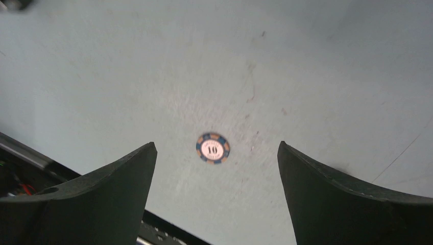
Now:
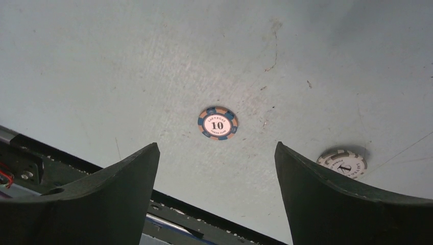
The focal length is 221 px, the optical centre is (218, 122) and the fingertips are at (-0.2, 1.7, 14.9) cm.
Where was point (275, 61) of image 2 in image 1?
[254, 94]
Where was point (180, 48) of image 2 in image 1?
[181, 85]
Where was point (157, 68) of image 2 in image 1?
[164, 102]
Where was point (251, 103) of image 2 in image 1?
[239, 130]
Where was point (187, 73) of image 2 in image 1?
[186, 105]
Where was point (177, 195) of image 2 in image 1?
[181, 224]
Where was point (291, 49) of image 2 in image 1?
[265, 84]
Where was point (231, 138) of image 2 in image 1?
[225, 161]
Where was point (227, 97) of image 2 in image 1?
[219, 125]
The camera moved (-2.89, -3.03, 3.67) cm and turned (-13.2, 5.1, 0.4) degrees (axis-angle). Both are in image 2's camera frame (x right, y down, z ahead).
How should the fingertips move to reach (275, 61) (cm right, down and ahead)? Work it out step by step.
Match in image 1: (254, 94)
Lens distortion: small
With the camera's turn undone = (254, 94) rotated by (13.2, -5.1, -0.4) degrees = (235, 40)
Disparity in x = 235 - 275 = -40 px
Pixels from centre = 235 - 218 = 17 px
Depth = (focal length × move right - pixels from centre × move ahead) / disparity = (221 × (-2.89) - 17 × 3.67) / (-40) = (-638.69 - 62.39) / (-40) = -701.08 / (-40) = 17.5 cm
Right of the camera = (x - centre x) × depth / focal length = (275 - 218) × 17.5 / 221 = 4.5 cm
Down from the camera = (y - centre y) × depth / focal length = (61 - 122) × 17.5 / 221 = -4.8 cm
Offset = (right, down, depth) - fingertips = (4.5, -4.8, 17.5) - (-0.2, 1.7, 14.9) = (4.7, -6.5, 2.6) cm
Would the fingertips close on that exact spot? no
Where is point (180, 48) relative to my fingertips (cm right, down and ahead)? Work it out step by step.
Match in image 1: (181, 85)
Lens distortion: small
With the camera's turn undone = (181, 85) rotated by (13.2, -5.1, -0.4) degrees = (157, 29)
Disparity in x = 157 - 180 = -23 px
Pixels from centre = 157 - 218 = -61 px
Depth = (focal length × move right - pixels from centre × move ahead) / disparity = (221 × (-2.89) - (-61) × 3.67) / (-23) = (-638.69 - (-223.87)) / (-23) = -414.82 / (-23) = 18.0 cm
Right of the camera = (x - centre x) × depth / focal length = (180 - 218) × 18.0 / 221 = -3.1 cm
Down from the camera = (y - centre y) × depth / focal length = (48 - 122) × 18.0 / 221 = -6.0 cm
Offset = (right, down, depth) - fingertips = (-3.1, -6.0, 18.0) - (-0.2, 1.7, 14.9) = (-2.9, -7.7, 3.1) cm
Would the fingertips close on that exact spot? no
